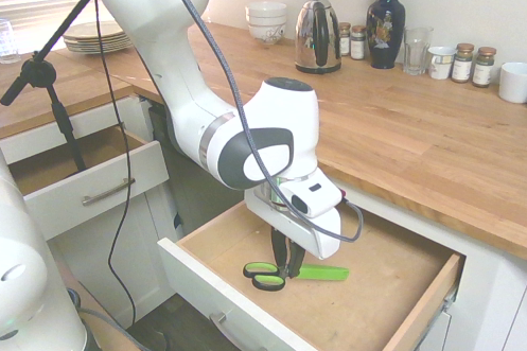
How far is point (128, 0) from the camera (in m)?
0.356
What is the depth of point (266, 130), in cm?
50.7
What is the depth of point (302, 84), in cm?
55.0
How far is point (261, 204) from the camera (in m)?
0.685
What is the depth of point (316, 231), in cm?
59.6
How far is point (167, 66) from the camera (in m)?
0.503
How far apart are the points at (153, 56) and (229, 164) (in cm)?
15.6
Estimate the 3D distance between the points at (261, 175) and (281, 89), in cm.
11.5
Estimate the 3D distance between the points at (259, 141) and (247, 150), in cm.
1.8
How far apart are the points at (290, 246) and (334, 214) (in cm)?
12.2
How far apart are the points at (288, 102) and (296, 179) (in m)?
0.118
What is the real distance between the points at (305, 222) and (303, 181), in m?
0.066
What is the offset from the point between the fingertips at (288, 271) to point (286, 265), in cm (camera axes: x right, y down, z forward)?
-0.4, -1.1, 0.3
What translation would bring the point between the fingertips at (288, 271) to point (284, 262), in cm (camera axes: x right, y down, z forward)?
-0.7, -1.8, -0.6
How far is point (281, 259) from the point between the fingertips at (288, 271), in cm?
3.3
